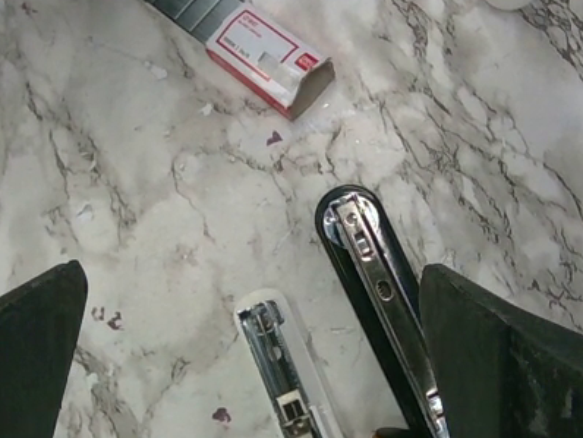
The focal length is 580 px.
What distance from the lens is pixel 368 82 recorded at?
325mm

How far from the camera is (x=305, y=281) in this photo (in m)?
0.308

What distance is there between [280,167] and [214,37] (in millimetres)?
86

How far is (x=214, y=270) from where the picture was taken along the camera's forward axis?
0.317 metres

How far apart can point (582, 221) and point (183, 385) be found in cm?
22.2

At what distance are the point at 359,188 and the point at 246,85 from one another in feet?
0.300

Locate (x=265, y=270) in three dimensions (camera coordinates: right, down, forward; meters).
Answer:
(-0.014, 0.028, 0.312)

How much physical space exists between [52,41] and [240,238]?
0.616 ft

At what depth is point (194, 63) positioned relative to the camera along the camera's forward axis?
1.137ft

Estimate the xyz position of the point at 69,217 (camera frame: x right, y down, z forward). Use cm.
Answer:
(-13.3, -0.1, 33.8)

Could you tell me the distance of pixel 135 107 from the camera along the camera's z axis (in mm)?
347

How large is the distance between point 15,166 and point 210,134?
128 millimetres

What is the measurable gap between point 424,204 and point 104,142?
0.192 m

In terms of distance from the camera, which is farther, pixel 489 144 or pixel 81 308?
pixel 489 144

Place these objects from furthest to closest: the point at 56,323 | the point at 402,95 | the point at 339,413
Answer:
the point at 402,95 > the point at 339,413 > the point at 56,323

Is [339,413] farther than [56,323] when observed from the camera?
Yes

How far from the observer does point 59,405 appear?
133mm

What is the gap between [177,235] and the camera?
32.5 cm

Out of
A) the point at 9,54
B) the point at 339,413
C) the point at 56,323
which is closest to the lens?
the point at 56,323

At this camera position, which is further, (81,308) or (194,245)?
(194,245)

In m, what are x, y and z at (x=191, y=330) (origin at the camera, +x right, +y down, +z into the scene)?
(-0.055, 0.060, 0.312)

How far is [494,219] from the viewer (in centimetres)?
29.8

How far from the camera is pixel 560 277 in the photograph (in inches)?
11.31
